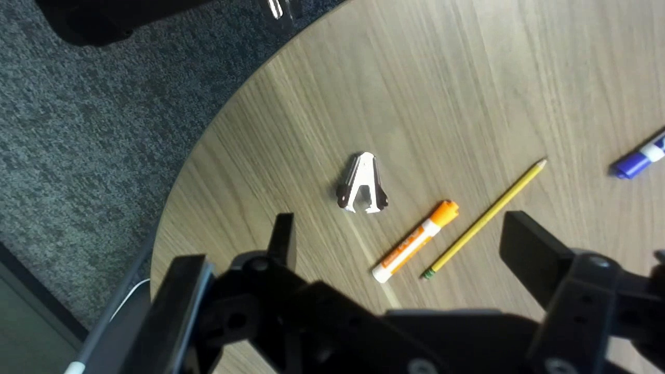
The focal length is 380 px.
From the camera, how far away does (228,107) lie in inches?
13.48

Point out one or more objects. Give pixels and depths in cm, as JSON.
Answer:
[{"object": "orange marker", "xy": [415, 241], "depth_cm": 41.1}, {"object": "brown staple remover", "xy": [365, 174], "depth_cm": 37.1}, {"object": "yellow pencil", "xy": [486, 218], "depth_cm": 40.7}]

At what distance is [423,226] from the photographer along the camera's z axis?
0.407m

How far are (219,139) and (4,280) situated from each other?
55.03 inches

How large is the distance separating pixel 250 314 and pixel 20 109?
130.5cm

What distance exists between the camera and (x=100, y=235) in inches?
50.68

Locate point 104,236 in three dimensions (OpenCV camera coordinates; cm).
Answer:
(-77.8, 16.0, 129.1)

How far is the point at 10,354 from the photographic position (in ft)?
4.680

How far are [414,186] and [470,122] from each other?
81 millimetres

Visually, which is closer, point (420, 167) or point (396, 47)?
point (396, 47)

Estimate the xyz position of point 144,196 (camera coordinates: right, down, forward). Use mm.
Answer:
(-609, 24, 1224)

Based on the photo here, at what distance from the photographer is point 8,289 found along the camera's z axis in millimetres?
1294

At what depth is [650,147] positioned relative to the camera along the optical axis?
367 millimetres

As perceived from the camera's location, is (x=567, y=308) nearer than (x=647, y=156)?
Yes

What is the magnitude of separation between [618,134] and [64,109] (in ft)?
4.142

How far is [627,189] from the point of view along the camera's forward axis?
0.398 meters

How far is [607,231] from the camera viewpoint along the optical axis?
42.4 cm

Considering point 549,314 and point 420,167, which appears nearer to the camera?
point 549,314
